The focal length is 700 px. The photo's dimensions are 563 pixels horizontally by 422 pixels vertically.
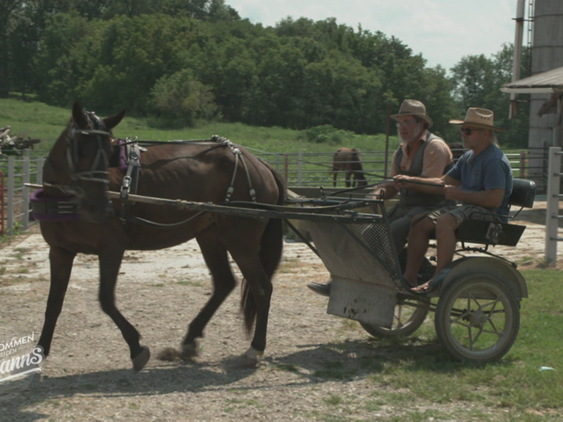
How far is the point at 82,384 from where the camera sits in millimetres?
5026

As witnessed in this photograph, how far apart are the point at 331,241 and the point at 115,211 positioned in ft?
5.71

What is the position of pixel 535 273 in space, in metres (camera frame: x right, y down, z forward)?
(3.30, 0.81, 9.05)

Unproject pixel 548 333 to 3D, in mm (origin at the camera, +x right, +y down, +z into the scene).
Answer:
(2332, 1072, 6076)

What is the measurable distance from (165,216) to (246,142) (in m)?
35.1

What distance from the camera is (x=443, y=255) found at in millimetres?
5452

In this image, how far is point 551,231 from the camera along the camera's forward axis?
33.0 ft

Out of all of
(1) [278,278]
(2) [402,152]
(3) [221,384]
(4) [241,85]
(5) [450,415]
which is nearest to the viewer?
(5) [450,415]

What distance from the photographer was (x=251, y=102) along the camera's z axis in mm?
62423

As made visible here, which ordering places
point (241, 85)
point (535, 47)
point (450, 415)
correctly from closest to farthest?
point (450, 415)
point (535, 47)
point (241, 85)

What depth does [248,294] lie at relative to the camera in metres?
5.94

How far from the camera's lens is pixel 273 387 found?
5.02m

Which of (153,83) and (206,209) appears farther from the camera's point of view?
(153,83)

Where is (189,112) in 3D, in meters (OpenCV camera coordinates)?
(-7.34, -7.93, 56.40)

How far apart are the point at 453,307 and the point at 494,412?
143 cm

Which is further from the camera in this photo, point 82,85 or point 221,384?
point 82,85

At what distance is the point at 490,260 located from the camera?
553cm

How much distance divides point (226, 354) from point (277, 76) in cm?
5921

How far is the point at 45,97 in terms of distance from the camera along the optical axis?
254 feet

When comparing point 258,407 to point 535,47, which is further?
point 535,47

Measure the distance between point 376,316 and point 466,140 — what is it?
1578 millimetres

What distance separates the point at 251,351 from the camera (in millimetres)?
5566

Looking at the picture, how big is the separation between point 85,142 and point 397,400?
2.87 metres
